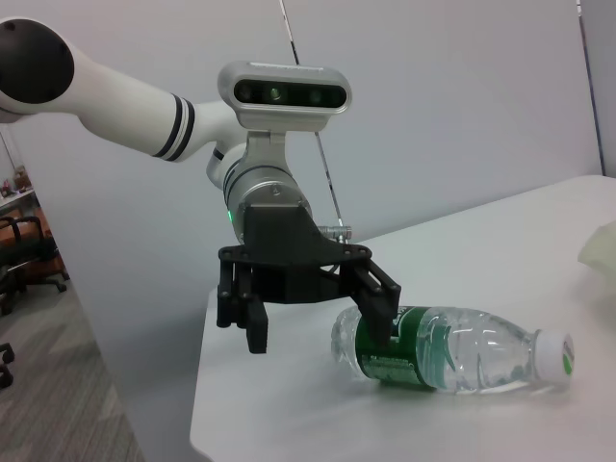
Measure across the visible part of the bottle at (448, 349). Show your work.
True span ≈ 18.1 cm
Opposite edges: (331, 342), (573, 358)
Apparent span = sqrt((573 - 331)^2 + (358 - 342)^2) = 243 px
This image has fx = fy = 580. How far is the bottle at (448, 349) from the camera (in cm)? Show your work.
Distance = focal length * true span / apparent span = 580 * 18.1 / 243 = 43.2 cm
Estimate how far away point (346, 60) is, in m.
0.809
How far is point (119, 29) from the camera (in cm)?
76.4
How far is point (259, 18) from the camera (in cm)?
78.1
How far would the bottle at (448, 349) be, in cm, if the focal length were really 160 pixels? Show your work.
Distance = focal length * true span / apparent span = 160 * 18.1 / 243 = 11.9 cm
